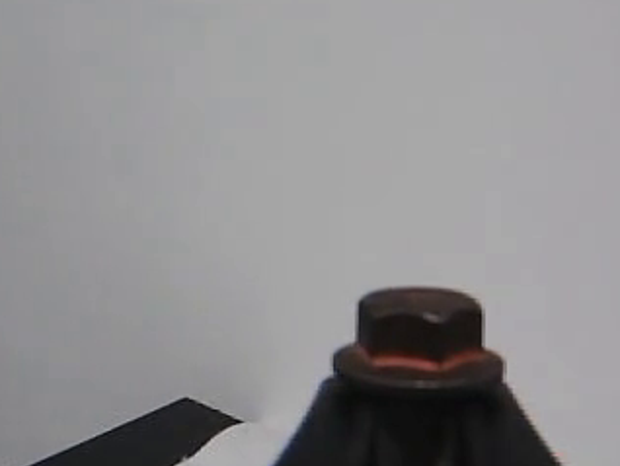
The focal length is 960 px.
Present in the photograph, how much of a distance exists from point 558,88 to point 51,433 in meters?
0.616

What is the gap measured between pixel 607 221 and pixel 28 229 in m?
0.554

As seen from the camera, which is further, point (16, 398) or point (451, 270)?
point (16, 398)

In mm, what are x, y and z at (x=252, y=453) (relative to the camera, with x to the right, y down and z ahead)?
(-46, 181, 813)

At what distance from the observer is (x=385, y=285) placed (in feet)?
2.465

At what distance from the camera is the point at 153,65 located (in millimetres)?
818

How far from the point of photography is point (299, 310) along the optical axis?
0.804 metres

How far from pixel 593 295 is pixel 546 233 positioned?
0.054 m

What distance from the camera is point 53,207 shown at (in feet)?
3.008

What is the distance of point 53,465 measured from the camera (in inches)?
29.87

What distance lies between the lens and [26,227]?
939 millimetres

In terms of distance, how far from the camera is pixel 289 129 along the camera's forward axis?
763 mm

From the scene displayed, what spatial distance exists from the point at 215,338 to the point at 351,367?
76.0cm

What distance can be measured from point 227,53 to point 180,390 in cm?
31.5

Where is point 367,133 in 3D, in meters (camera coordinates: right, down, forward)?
(0.043, -0.075, 0.724)

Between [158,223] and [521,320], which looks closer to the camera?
[521,320]

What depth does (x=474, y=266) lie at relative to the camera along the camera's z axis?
70.2 centimetres

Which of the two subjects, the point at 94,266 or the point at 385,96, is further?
the point at 94,266

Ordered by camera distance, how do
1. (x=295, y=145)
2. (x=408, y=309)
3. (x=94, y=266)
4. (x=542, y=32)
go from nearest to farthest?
1. (x=408, y=309)
2. (x=542, y=32)
3. (x=295, y=145)
4. (x=94, y=266)

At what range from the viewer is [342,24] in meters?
0.713

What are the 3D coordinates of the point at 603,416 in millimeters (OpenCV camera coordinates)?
(209, 130, 679)

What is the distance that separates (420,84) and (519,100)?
7.7 centimetres

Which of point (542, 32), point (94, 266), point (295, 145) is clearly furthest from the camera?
point (94, 266)
